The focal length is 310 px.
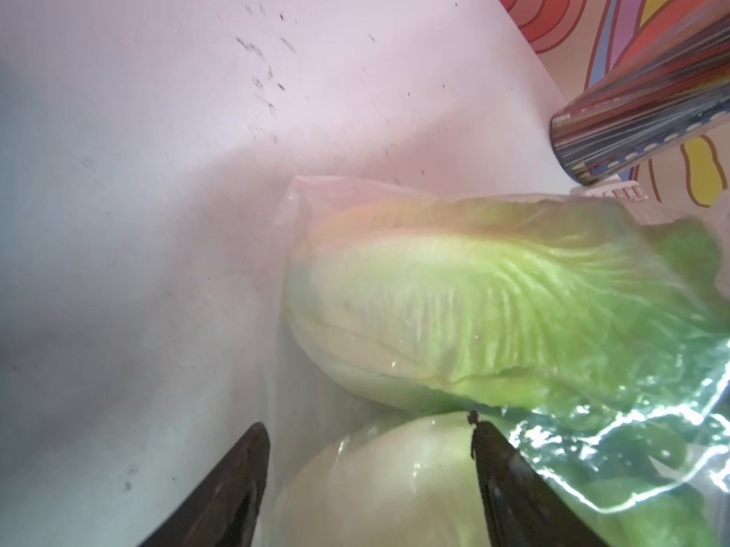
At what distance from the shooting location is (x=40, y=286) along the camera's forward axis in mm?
133

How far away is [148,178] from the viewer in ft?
0.520

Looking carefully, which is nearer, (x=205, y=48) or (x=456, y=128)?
(x=205, y=48)

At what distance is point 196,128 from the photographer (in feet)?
0.572

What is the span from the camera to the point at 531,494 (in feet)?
0.219

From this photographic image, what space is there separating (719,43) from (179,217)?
37.9cm

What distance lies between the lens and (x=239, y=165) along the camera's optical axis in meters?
0.179

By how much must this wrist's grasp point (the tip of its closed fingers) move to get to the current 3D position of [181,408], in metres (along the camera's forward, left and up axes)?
(0.048, 0.087, -0.010)

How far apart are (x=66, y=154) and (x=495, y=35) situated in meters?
0.377

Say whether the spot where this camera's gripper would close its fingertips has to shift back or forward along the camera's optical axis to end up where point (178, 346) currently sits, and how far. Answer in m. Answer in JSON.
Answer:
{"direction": "forward", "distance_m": 0.053}

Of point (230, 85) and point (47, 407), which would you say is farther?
point (230, 85)

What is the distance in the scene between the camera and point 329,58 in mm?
224

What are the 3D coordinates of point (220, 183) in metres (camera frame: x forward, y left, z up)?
(0.173, 0.081, 0.048)

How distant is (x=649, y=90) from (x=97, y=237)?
404 mm

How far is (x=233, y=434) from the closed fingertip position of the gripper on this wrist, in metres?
0.088

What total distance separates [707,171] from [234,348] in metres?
0.538

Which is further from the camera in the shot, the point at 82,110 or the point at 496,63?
the point at 496,63

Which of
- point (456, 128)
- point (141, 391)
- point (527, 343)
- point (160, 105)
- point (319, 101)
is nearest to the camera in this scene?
point (527, 343)

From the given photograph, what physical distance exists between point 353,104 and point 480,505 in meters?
0.230

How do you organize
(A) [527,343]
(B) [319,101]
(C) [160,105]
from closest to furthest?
(A) [527,343] < (C) [160,105] < (B) [319,101]

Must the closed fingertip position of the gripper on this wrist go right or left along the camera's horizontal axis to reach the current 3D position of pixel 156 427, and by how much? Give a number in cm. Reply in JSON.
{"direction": "left", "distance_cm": 9.5}

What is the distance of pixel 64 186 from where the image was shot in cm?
14.4

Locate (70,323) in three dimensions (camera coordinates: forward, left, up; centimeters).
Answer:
(13.5, 12.7, -2.0)

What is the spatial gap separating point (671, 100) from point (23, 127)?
1.403ft

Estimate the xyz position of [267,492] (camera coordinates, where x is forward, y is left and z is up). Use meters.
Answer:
(0.150, 0.047, -0.099)

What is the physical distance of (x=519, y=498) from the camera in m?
0.069

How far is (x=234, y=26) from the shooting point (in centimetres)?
19.9
